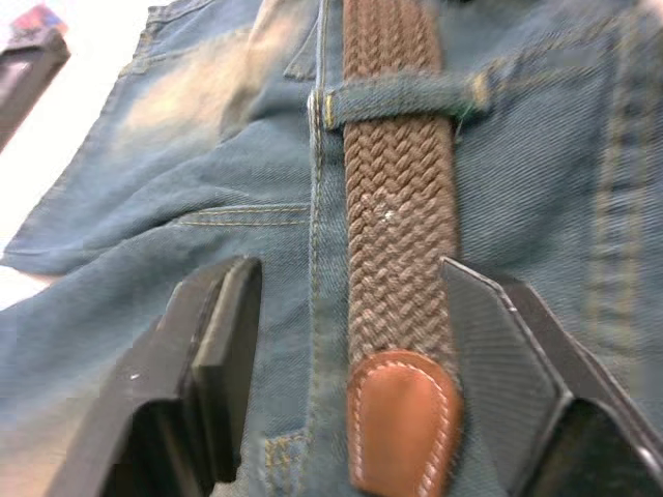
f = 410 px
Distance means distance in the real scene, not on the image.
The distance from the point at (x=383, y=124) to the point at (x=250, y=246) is 6 cm.
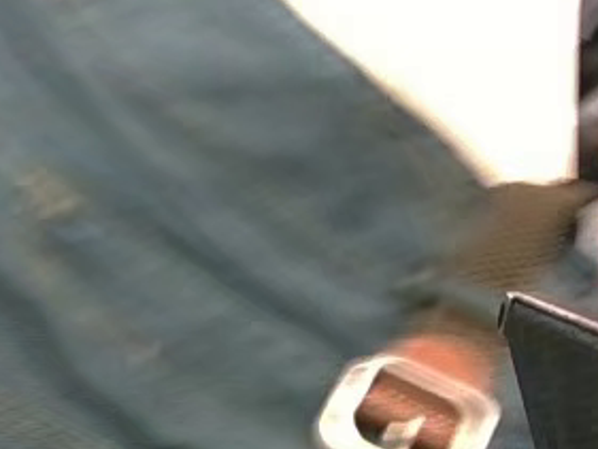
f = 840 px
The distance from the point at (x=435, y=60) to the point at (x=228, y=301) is 26 cm.
